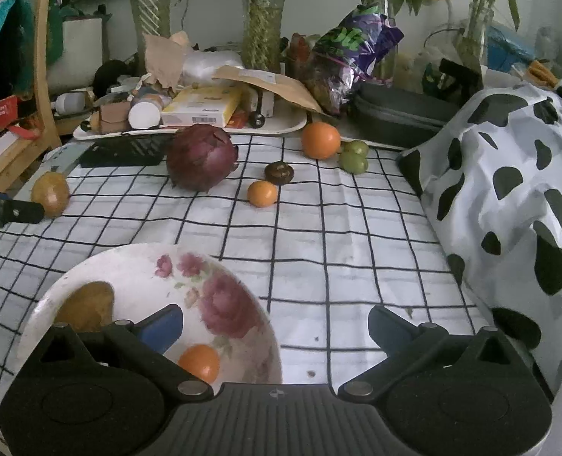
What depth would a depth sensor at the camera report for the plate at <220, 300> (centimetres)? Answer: Roughly 20.1cm
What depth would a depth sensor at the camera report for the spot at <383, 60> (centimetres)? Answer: Roughly 45.1cm
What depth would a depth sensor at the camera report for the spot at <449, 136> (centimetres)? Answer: Roughly 31.0cm
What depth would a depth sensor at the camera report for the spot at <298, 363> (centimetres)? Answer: Roughly 18.4cm
